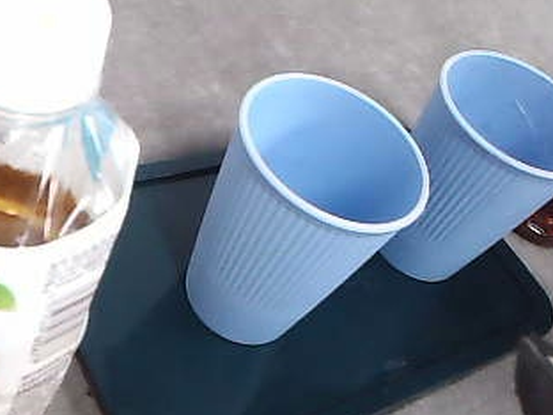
Q: is pixel (x=73, y=219) more distant from the lens than pixel (x=516, y=289)
Reply YES or NO.
A: NO
Q: is pixel (x=539, y=368) more distant from the lens than pixel (x=442, y=275)
Reply YES or NO.
A: NO
Q: is pixel (x=61, y=353) more distant from the lens than pixel (x=537, y=213)
Reply YES or NO.
A: NO
Q: From this vantage point, how far off is pixel (x=344, y=387)?
A: 386 mm
